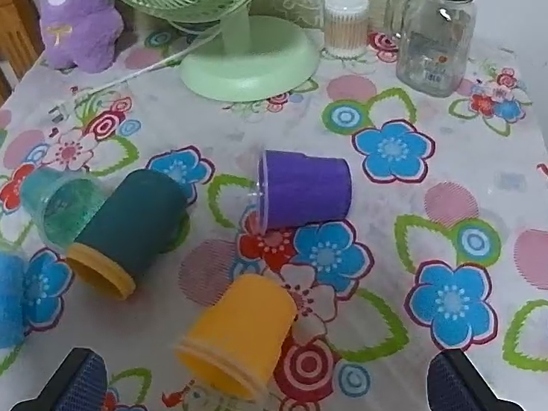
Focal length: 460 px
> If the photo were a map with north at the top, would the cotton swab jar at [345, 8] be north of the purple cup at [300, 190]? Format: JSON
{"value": "yes"}
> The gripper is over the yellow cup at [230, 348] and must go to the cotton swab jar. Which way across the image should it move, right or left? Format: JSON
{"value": "right"}
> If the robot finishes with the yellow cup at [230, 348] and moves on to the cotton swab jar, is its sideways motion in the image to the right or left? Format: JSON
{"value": "right"}
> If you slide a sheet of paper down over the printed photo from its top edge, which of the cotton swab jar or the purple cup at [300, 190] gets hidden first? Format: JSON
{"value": "the cotton swab jar"}
